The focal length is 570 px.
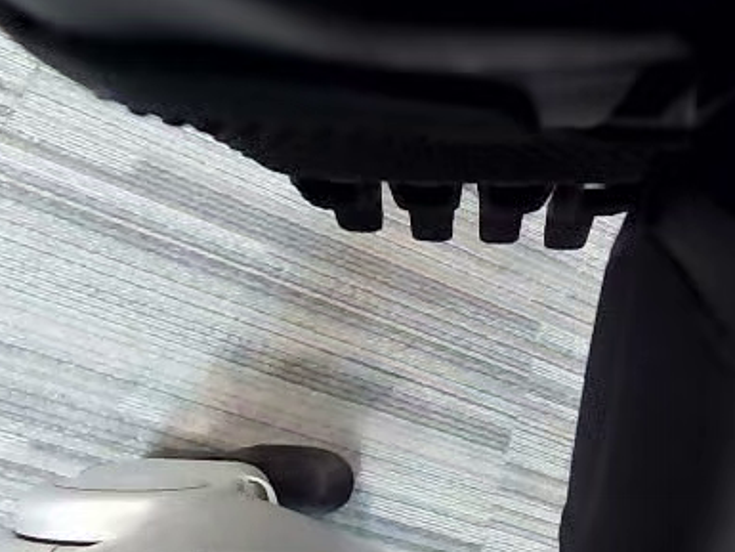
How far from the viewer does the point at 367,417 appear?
21.80 inches

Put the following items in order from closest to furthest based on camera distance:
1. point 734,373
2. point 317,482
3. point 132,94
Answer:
point 734,373, point 132,94, point 317,482

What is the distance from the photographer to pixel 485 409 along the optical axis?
0.570 meters

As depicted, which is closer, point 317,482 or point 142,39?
point 142,39

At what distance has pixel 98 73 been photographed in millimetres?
60

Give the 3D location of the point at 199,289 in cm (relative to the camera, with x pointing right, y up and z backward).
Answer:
(-15.0, -1.4, -55.8)

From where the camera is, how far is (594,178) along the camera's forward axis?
0.061m

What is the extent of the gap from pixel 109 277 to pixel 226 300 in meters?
0.096

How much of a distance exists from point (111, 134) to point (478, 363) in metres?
0.402

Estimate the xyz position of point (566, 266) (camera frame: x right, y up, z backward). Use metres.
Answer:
(0.221, 0.012, -0.611)

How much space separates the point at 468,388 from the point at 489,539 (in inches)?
6.03

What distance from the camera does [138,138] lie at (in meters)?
0.578

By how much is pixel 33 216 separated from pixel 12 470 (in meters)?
0.212

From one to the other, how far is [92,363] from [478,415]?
0.351 meters

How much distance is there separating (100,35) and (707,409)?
5.9cm

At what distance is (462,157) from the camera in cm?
6.2

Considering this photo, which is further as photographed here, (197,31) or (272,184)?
(272,184)

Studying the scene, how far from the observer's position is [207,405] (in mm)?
539

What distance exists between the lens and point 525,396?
0.577 meters

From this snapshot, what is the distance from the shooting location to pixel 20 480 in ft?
1.683

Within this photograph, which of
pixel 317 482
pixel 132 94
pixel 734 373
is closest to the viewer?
pixel 734 373

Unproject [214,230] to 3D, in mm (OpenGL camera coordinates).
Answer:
(-138, 41, -571)

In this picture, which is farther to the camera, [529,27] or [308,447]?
[308,447]
